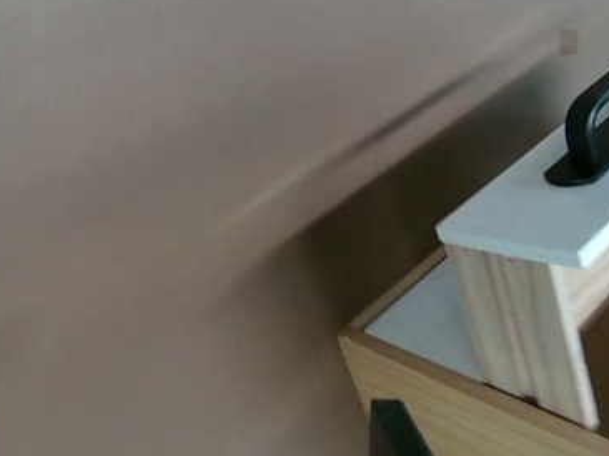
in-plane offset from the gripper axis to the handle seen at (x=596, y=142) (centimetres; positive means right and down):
[20.7, -6.2]
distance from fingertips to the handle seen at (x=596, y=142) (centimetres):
28.1
